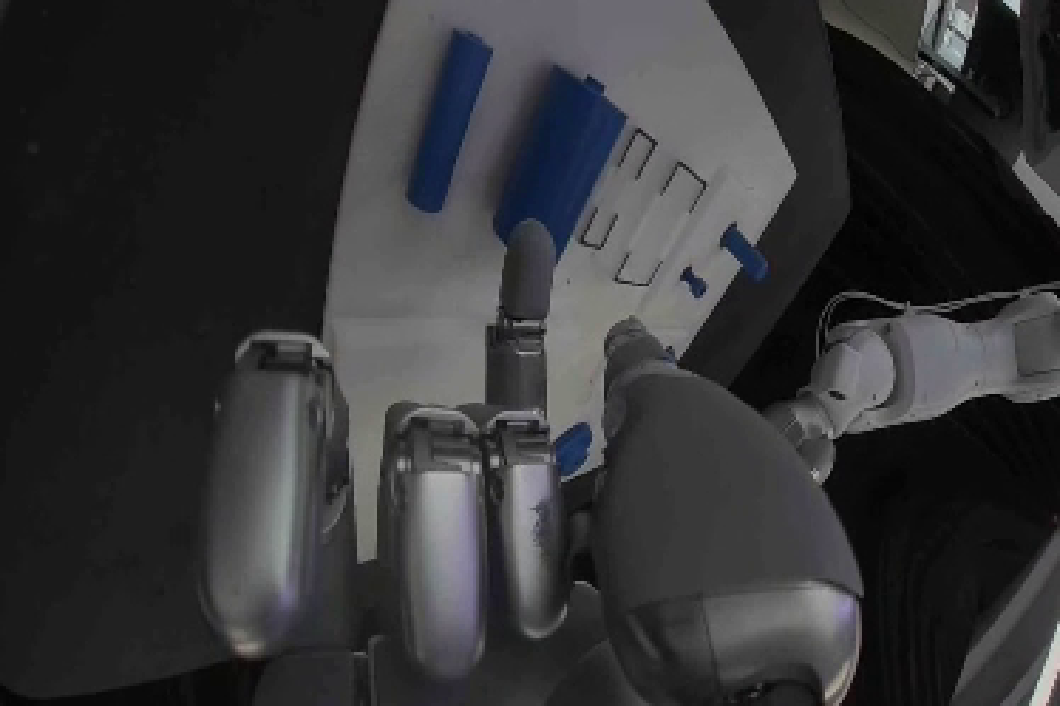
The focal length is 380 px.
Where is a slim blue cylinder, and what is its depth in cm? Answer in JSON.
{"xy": [466, 58], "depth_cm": 10.3}
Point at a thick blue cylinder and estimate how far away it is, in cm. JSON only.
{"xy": [571, 143], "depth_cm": 13.1}
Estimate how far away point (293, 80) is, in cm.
8.7
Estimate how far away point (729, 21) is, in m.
0.170
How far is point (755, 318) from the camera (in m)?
0.562
